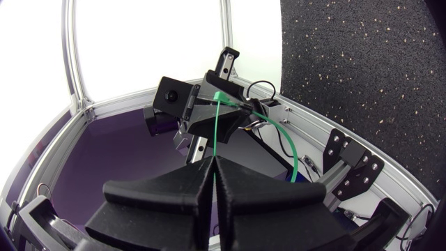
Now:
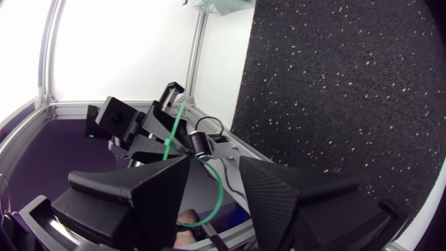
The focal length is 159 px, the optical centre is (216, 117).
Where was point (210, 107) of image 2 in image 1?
[253, 75]
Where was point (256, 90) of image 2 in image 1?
[300, 47]
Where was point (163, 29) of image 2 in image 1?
[187, 8]
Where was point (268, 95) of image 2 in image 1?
[313, 50]
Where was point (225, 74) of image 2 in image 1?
[263, 37]
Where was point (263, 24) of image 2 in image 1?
out of view
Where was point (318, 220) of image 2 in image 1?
on the gripper
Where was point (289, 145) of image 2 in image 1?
[343, 98]
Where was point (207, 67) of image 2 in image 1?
[242, 36]
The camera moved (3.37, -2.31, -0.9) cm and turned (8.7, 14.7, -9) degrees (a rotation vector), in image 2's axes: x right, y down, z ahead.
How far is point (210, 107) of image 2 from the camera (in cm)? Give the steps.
Same point in image 1: (253, 75)
Lens distortion: small
With the camera's turn undone = (253, 75) rotated by (-8.7, -14.7, 9) degrees = (215, 104)
Shift in x = 215 − 210 = 5 px, too small to triangulate
Estimated depth ≈ 66.2 cm
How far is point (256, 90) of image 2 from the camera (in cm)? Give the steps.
Same point in image 1: (300, 47)
Lens distortion: too large to triangulate
Estimated depth ≈ 42.8 cm
